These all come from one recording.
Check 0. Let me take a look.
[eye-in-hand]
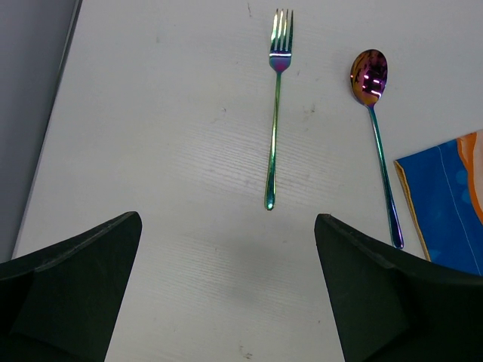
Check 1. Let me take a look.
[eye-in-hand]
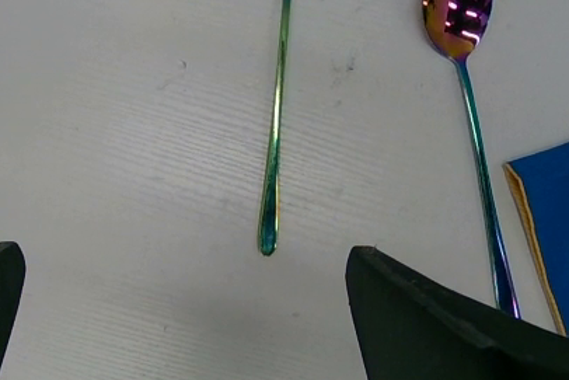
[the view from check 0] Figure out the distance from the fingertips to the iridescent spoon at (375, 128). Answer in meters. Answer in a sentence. From the fingertips, the distance to the iridescent spoon at (375, 128) comes to 0.234 m.
